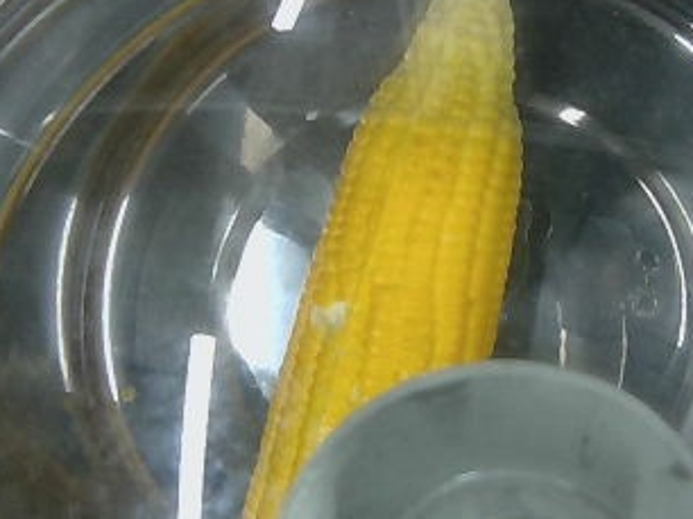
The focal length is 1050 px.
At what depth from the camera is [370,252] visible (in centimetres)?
23.3

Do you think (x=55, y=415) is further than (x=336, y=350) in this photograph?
Yes

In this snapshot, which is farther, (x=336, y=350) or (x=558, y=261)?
(x=558, y=261)

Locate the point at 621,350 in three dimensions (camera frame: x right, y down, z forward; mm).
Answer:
(75, 25, 285)

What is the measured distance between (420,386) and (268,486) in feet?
0.350

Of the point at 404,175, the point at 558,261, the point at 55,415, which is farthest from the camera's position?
the point at 558,261

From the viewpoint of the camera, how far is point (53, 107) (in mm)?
201

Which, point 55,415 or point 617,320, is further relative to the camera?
point 617,320

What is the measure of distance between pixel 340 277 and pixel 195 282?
0.216 ft

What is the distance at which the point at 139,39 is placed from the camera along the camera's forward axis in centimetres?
20.1

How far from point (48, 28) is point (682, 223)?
0.166 m

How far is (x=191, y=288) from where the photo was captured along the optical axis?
290mm

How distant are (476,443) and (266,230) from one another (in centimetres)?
14.6

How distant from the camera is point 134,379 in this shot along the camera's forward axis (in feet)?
0.943

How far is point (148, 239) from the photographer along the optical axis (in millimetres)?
280

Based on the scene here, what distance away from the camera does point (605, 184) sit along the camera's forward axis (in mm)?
274

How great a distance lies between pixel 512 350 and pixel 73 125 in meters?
0.134

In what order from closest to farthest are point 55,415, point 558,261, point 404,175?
point 404,175 < point 55,415 < point 558,261

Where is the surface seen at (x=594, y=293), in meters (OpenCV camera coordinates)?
(0.067, 0.009, 0.283)

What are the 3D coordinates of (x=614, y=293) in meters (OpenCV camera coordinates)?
(0.073, 0.009, 0.282)

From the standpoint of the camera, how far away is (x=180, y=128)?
0.264 metres

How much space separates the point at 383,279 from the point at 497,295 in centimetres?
2.8

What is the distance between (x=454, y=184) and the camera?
23.0cm
